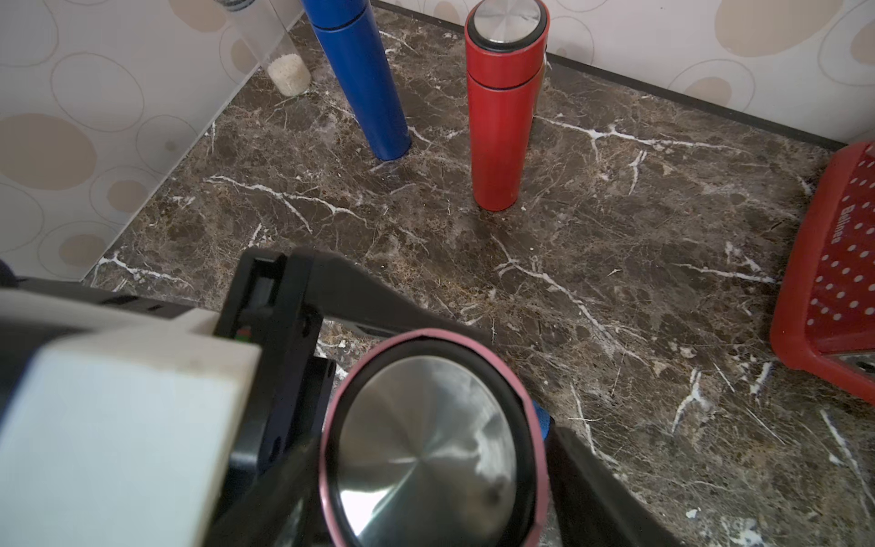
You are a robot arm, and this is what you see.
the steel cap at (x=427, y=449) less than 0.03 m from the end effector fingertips Yes
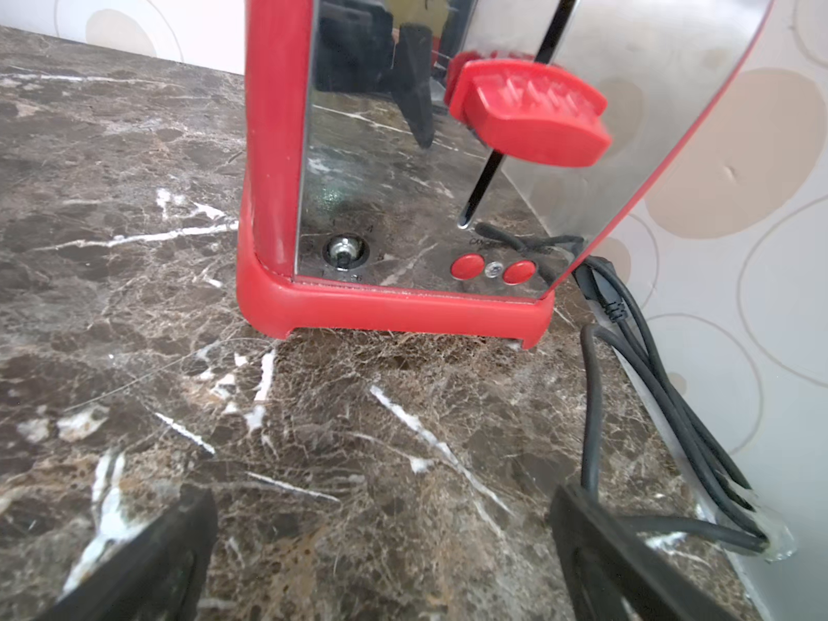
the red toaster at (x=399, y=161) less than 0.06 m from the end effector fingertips No
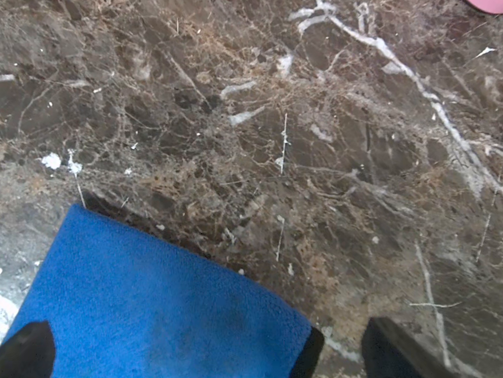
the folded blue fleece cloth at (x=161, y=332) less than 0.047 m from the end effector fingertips No
